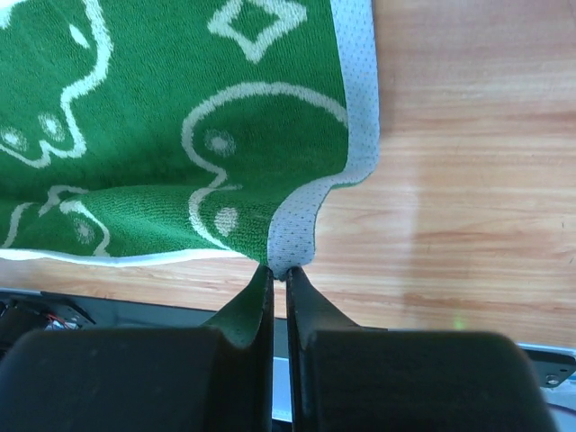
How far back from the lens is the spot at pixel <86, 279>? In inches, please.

17.3

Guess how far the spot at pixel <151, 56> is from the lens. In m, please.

0.181

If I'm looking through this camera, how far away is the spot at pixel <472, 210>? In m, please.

0.220

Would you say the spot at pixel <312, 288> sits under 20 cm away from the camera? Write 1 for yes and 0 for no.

1

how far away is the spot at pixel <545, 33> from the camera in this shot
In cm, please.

14.0

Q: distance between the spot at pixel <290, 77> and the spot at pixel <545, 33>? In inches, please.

4.3

